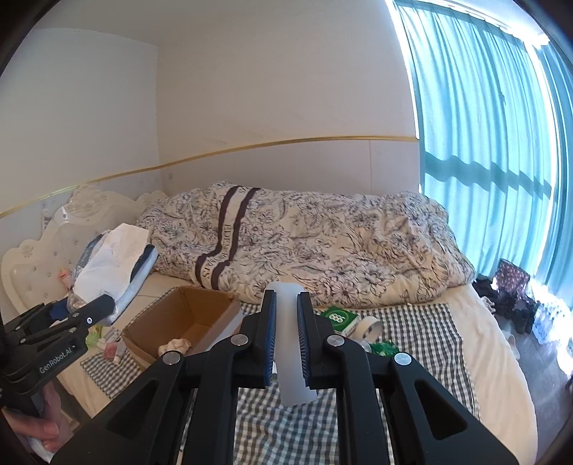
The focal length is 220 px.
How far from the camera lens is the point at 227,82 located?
4.252ft

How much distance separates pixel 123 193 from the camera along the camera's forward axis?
4.419 ft

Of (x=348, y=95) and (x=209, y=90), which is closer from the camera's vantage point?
(x=348, y=95)

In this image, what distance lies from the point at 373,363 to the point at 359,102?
1450 mm

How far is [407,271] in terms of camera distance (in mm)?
630

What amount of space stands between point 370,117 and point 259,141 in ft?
2.474

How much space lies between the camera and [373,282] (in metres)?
0.653

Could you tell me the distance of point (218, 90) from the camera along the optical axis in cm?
133.8

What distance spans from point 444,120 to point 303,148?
1020 mm

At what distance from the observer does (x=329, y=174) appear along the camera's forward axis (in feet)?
4.392

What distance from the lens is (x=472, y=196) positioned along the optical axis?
1.130 meters

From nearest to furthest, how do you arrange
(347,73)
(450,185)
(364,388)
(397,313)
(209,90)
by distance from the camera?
1. (364,388)
2. (397,313)
3. (347,73)
4. (450,185)
5. (209,90)

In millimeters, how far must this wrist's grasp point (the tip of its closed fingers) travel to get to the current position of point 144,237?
169

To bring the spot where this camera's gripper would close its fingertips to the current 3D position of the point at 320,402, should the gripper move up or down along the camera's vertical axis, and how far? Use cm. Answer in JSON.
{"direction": "down", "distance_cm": 29.9}

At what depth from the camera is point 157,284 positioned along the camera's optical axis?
0.921m

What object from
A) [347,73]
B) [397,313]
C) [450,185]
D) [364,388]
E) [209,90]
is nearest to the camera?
[364,388]

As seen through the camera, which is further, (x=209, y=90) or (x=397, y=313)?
(x=209, y=90)

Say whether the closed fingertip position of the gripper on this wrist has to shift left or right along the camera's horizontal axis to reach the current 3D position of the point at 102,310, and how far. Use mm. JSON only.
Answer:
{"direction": "left", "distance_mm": 168}

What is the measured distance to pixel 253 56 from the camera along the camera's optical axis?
1.172 m

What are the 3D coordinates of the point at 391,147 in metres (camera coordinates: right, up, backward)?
(0.650, 0.575, -1.169)

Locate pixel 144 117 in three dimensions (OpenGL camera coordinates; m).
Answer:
(-1.257, 1.090, -1.428)

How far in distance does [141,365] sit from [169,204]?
3.143 ft

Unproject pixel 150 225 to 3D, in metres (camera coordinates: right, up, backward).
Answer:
(-0.709, 0.079, -0.999)

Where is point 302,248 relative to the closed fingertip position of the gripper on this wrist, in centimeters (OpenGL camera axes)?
(6.4, 0.6, -74.9)

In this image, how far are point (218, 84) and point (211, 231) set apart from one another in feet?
3.859

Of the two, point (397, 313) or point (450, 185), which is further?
point (450, 185)

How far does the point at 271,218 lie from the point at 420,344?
2.613ft
